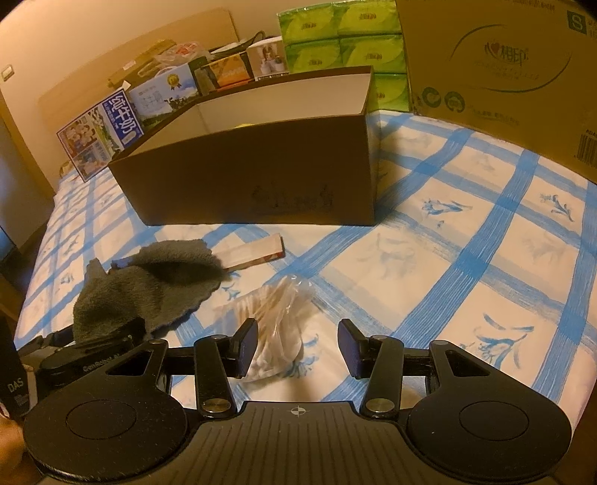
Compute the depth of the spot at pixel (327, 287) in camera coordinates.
237 mm
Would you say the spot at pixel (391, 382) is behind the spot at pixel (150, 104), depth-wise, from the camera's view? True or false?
false
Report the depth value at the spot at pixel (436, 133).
376 mm
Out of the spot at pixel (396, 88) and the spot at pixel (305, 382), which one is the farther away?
the spot at pixel (396, 88)
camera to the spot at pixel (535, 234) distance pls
209 mm
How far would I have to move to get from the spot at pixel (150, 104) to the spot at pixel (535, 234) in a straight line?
1061 mm
